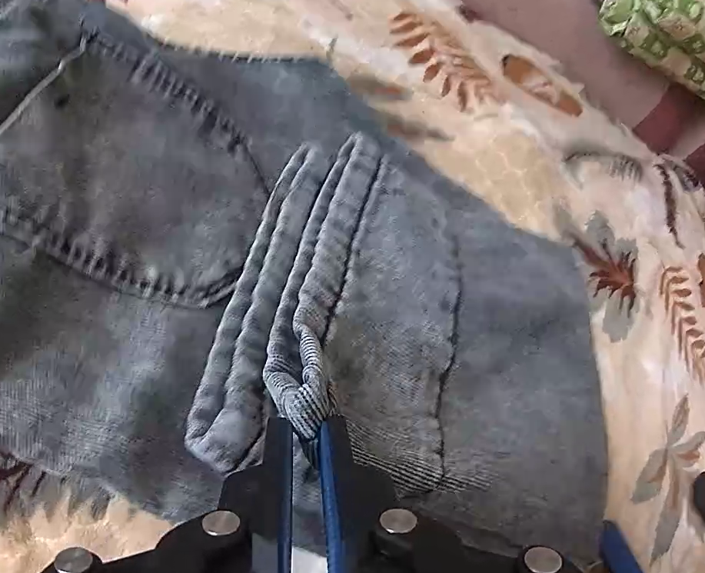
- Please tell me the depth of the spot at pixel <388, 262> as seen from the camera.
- 213 mm.
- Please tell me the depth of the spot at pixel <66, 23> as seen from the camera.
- 162 mm.
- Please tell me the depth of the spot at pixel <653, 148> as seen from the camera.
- 686 mm.
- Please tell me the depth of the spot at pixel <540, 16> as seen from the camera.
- 565 mm.
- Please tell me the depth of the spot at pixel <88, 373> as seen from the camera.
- 123 mm.
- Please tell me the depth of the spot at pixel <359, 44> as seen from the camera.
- 341 mm.
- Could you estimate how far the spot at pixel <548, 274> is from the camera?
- 287 mm.
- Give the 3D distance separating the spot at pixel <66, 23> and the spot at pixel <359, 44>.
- 235 mm.
